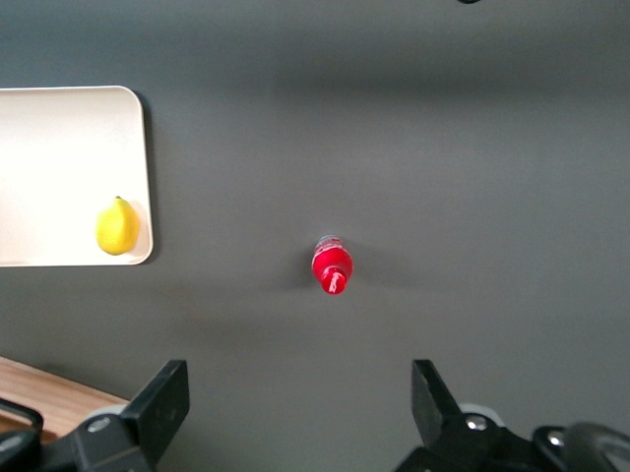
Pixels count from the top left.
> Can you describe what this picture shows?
A robot gripper is above a grey surface with a small red bottle on it, next to a pale tray holding a yellow fruit.
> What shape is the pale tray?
It looks like a rectangle with rounded corners.
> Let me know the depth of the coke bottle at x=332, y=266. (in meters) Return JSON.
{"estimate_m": 0.415}
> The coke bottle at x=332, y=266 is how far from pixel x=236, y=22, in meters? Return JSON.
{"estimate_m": 0.390}
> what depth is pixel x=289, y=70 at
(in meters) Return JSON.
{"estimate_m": 0.551}
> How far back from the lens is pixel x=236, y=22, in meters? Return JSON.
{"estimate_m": 0.543}
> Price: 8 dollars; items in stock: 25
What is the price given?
8 dollars
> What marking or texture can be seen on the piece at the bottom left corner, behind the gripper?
It has a wood grain texture.
